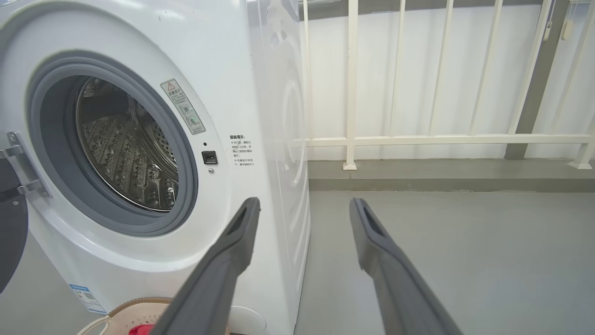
i need the depth for the white railing seen at (441, 139)
Report lengths in inches. Use a full sentence.
=> The camera is separated from the white railing seen at (441, 139) by 45.9 inches.
Who's farther from the camera here, the white washing machine seen at (274, 117) or the cream basket seen at (135, 311)? Use a full sentence.
=> In terms of distance to the camera, between the white washing machine seen at (274, 117) and the cream basket seen at (135, 311) the larger belongs to the cream basket.
What depth would a depth sensor at the camera report for the spot at pixel (253, 111), in inches? Use a full sentence.
=> Along the camera's viewing axis, the spot at pixel (253, 111) is 12.1 inches out.
Which one is more distant from the lens: the spot at pixel (165, 51) or the spot at pixel (427, 135)? Use a full sentence.
=> Of the spot at pixel (165, 51) and the spot at pixel (427, 135), the one with the larger depth is the spot at pixel (427, 135).
Compare the depth of the spot at pixel (222, 178) and the spot at pixel (551, 223); which is closer to the camera? Use a full sentence.
=> Of the spot at pixel (222, 178) and the spot at pixel (551, 223), the shallower in depth is the spot at pixel (222, 178).
How much distance separates the camera from the spot at pixel (257, 276), in inches? Use a full sentence.
=> Looking through the camera, the spot at pixel (257, 276) is about 17.5 inches away.
